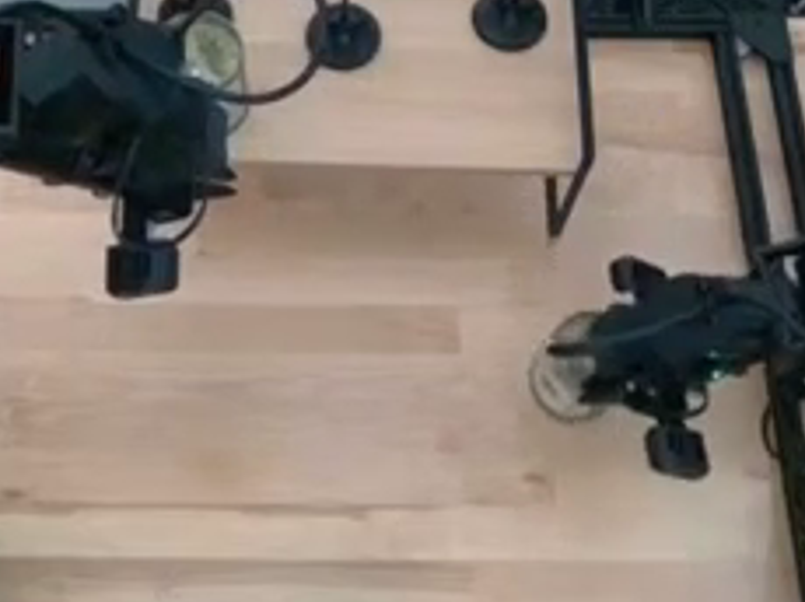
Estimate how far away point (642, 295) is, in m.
0.903
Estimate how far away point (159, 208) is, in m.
0.726
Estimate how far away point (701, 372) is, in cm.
83.8
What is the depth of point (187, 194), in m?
0.739
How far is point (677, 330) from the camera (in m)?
0.766
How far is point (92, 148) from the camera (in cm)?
68.3
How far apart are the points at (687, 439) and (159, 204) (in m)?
0.437
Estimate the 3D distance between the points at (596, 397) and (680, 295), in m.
0.174
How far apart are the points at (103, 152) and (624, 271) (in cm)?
45.4
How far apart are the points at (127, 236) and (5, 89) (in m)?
0.144
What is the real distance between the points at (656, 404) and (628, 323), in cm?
7.5
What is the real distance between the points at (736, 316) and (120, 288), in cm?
40.7
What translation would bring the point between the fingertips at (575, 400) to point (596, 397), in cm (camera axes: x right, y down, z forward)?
1.0, -0.9, -3.0
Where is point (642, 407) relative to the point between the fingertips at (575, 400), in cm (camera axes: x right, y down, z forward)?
3.4, -0.9, -7.3
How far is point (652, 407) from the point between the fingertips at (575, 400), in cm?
8.5
